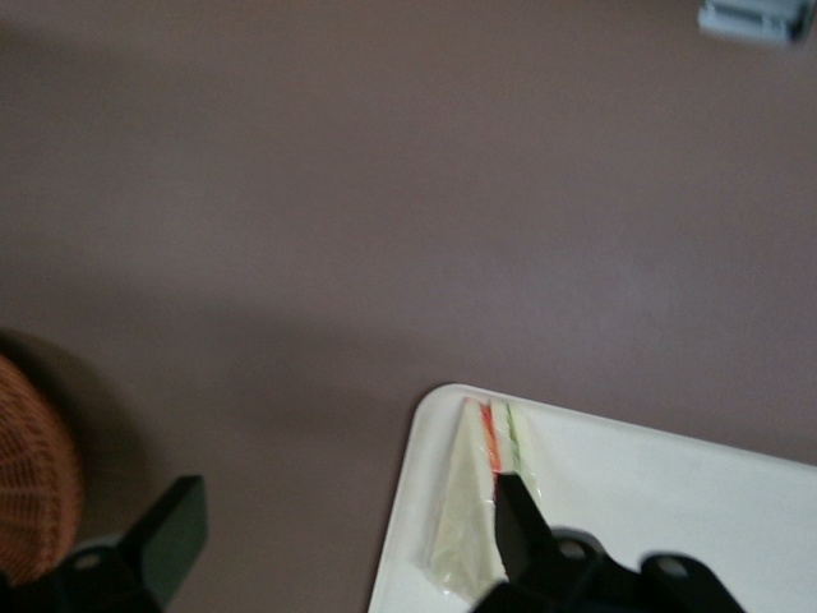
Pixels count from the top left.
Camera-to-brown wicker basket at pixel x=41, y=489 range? 36.7cm
